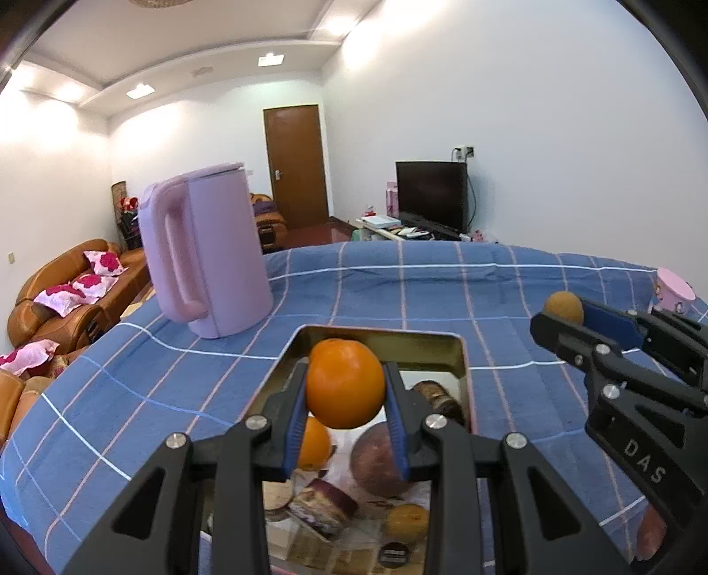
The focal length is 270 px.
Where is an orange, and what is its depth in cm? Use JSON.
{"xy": [345, 384], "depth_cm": 9.8}
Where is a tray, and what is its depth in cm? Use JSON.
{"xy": [385, 339], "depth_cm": 23.7}
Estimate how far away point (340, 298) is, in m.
0.378
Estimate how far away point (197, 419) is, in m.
0.200
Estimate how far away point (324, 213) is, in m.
4.323
